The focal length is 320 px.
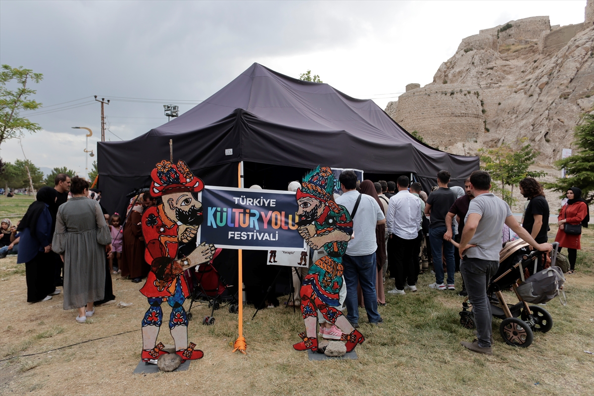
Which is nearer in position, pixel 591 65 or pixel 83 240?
pixel 83 240

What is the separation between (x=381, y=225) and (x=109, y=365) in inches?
130

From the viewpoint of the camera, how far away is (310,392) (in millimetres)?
2510

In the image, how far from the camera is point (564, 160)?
8.20 metres

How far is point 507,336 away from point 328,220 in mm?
2166

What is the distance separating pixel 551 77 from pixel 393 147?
42.7 m

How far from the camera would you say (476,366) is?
286 cm

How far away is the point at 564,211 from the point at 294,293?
17.8ft

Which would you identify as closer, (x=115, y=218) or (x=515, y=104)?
(x=115, y=218)

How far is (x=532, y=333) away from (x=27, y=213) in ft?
21.1

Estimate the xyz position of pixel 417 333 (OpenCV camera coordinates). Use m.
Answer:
(1.32, 1.48, 3.54)

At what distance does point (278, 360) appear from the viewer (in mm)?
3004

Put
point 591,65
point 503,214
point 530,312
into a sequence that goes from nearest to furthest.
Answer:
point 503,214
point 530,312
point 591,65

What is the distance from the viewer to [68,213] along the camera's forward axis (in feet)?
13.0

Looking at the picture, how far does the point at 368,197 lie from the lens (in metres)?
3.50

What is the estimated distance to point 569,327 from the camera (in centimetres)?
366

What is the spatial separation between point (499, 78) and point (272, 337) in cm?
5589

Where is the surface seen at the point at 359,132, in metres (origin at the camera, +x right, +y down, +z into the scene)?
(1.20, -1.27, 6.27)

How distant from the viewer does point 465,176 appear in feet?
26.3

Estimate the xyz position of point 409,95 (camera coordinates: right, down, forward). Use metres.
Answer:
(14.79, -13.42, 42.53)

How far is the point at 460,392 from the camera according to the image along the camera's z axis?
2498 millimetres

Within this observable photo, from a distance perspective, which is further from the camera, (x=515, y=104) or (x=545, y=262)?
(x=515, y=104)

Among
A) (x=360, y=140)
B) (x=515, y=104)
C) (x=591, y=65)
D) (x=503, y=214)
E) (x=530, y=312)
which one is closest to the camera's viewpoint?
(x=503, y=214)
